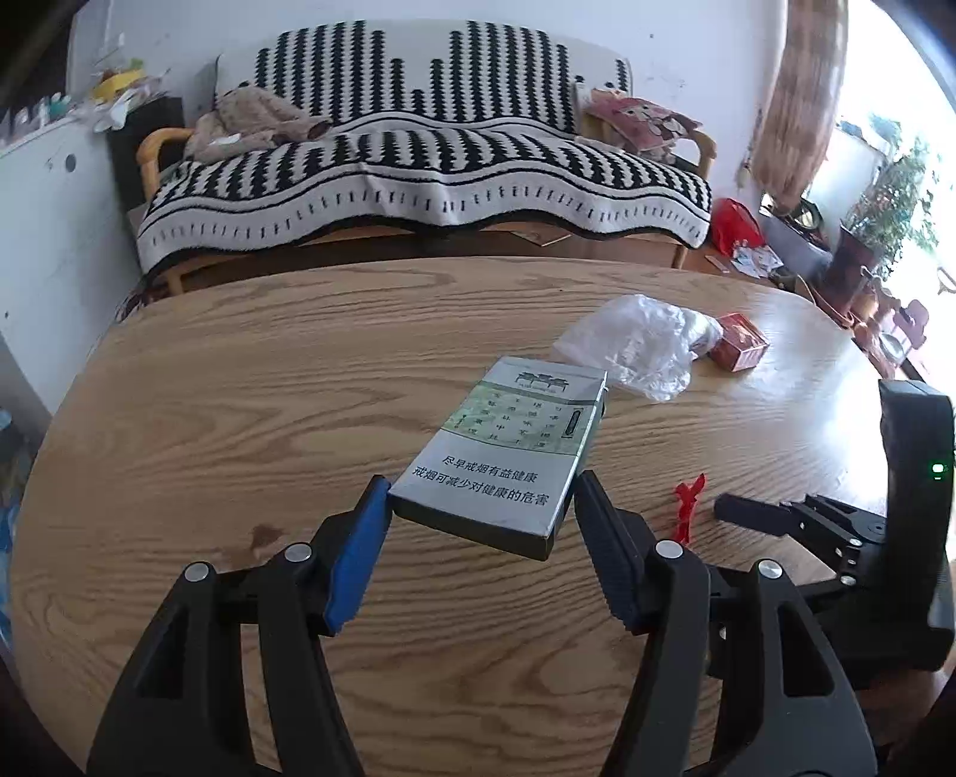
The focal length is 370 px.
- Is the grey-green cigarette pack at pixel column 508, row 449 more than 13 cm wide, edge to edge?
1: Yes
2: No
- 2
- In terms of distance to the camera, which is greater: the black-and-white striped cover at pixel column 419, row 156 or the bag at pixel column 640, row 347?
1: the bag
2: the black-and-white striped cover
- 2
- Camera-wise, the wooden table at pixel column 239, row 389 or the box at pixel column 738, row 341, which is closer?
1: the wooden table
2: the box
- 1
